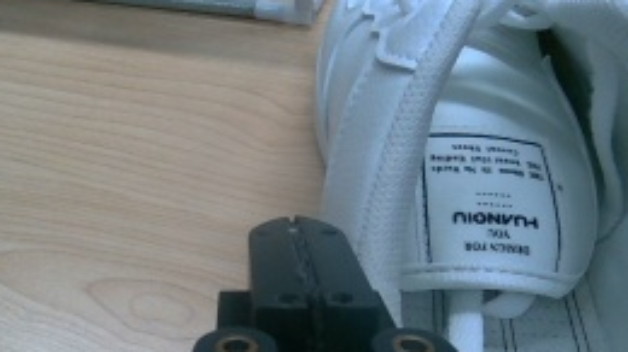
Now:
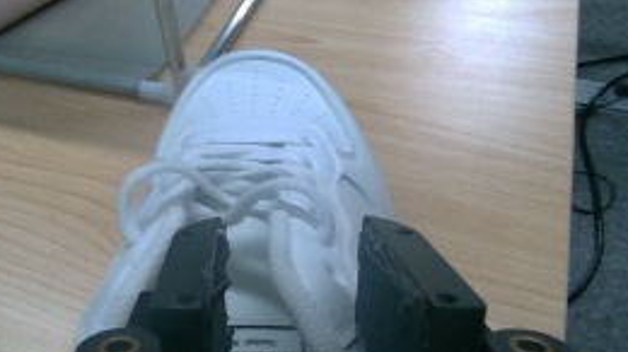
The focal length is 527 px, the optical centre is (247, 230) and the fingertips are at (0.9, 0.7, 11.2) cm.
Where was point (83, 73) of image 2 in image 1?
out of view
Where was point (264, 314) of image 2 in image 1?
[502, 127]
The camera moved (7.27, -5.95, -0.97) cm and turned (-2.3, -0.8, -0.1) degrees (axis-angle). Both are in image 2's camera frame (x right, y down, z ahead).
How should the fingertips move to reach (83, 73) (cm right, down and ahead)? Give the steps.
In image 1: out of view, so can't triangulate
Estimated depth: about 33.2 cm
Right of the camera = (x - centre x) * depth / focal length = (83 - 247) * 33.2 / 527 = -10.3 cm
Down from the camera = (y - centre y) * depth / focal length = (73 - 230) * 33.2 / 527 = -9.9 cm
Offset = (right, down, depth) - fingertips = (-10.3, -9.9, 33.2) - (0.9, 0.7, 11.2) = (-11.2, -10.6, 22.0) cm
Between the fingers? no
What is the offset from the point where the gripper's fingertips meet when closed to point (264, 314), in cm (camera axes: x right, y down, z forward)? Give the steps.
In image 1: (502, 127)
Lens distortion: small
Corrected for the turn = (502, 127) rotated by (2.3, 0.8, 0.1) degrees = (514, 105)
Shift in x = 514 - 264 = 250 px
Pixels from centre = 514 - 247 = 267 px
Depth = (focal length * move right - pixels from centre * move ahead) / shift = (527 * 7.27 - 267 * (-0.97)) / 250 = (3831.29 - (-258.99)) / 250 = 4090.28 / 250 = 16.4 cm
Right of the camera = (x - centre x) * depth / focal length = (264 - 247) * 16.4 / 527 = 0.5 cm
Down from the camera = (y - centre y) * depth / focal length = (314 - 230) * 16.4 / 527 = 2.6 cm
Offset = (right, down, depth) - fingertips = (0.5, 2.6, 16.4) - (0.9, 0.7, 11.2) = (-0.4, 1.9, 5.2) cm
Between the fingers? no
